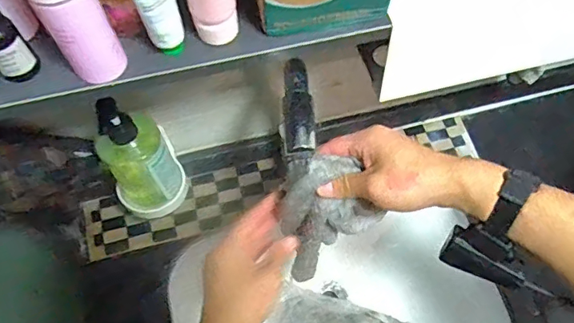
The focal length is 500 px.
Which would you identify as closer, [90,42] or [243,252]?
[90,42]

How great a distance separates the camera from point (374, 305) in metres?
0.783

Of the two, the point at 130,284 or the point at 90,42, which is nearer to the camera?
the point at 90,42

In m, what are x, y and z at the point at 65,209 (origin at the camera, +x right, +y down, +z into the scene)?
(-0.261, 0.058, 0.614)

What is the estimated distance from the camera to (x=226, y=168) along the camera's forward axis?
735mm

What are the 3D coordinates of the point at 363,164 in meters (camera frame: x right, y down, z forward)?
(0.072, 0.003, 0.467)

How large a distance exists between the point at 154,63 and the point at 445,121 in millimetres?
505

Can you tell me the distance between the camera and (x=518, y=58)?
1.809ft

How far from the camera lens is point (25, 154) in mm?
564

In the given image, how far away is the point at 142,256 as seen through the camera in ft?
2.291

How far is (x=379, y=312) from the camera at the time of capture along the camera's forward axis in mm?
763

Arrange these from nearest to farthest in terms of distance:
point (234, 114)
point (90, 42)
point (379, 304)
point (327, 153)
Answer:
point (90, 42) < point (327, 153) < point (234, 114) < point (379, 304)

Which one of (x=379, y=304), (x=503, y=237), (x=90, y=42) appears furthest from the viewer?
(x=379, y=304)

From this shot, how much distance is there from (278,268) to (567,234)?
0.263 metres

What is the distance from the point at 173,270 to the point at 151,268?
3.0 cm

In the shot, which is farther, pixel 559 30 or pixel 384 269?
pixel 384 269

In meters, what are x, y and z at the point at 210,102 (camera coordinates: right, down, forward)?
(-0.095, -0.073, 0.640)

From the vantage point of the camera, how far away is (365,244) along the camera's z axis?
32.32 inches

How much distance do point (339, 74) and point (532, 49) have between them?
0.234 meters

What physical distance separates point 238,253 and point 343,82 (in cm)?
28.5

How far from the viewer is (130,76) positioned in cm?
39.7

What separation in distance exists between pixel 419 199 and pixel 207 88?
308 millimetres

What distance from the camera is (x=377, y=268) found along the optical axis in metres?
0.804
